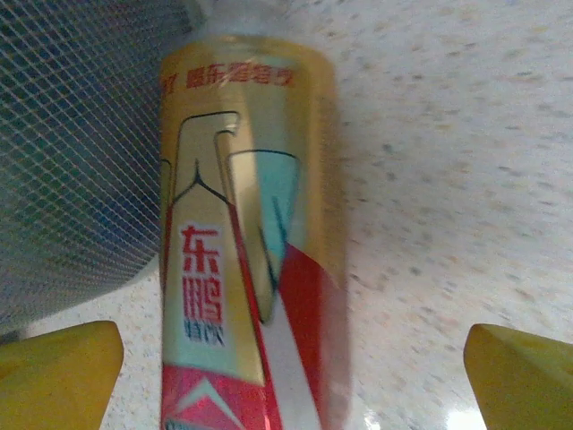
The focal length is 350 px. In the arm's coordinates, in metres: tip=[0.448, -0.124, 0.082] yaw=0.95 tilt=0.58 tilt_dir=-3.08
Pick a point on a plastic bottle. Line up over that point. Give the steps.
Plastic bottle: at (252, 270)
Spot straight below the gripper: (307, 327)
Error right in the picture ≈ -0.014 m
Error up in the picture ≈ 0.018 m
Picture right, in the arm's axes = (cos(yaw), sin(yaw)) = (cos(0.95), sin(0.95)) = (0.582, 0.813)
Picture up, in the arm's axes = (-sin(yaw), cos(yaw)) = (-0.813, 0.582)
Move = error right × picture right + error up × picture up = -0.014 × (0.582, 0.813) + 0.018 × (-0.813, 0.582) = (-0.023, -0.001) m
New position = tip + move = (0.448, -0.124) + (-0.023, -0.001) = (0.425, -0.125) m
Length of the move = √((-0.023)² + (-0.001)²) = 0.023 m
Already lined up (within 0.02 m)? 0.023 ≥ 0.02, so no
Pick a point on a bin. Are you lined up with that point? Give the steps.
Bin: at (72, 161)
Spot straight below the gripper: (307, 327)
Error right in the picture ≈ -0.072 m
Error up in the picture ≈ 0.051 m
Picture right, in the arm's axes = (cos(yaw), sin(yaw)) = (cos(0.95), sin(0.95)) = (0.582, 0.813)
Picture up, in the arm's axes = (-sin(yaw), cos(yaw)) = (-0.813, 0.582)
Move = error right × picture right + error up × picture up = -0.072 × (0.582, 0.813) + 0.051 × (-0.813, 0.582) = (-0.083, -0.029) m
New position = tip + move = (0.448, -0.124) + (-0.083, -0.029) = (0.365, -0.153) m
Length of the move = √((-0.083)² + (-0.029)²) = 0.088 m
Lined up (within 0.02 m)? 0.088 ≥ 0.02, so no
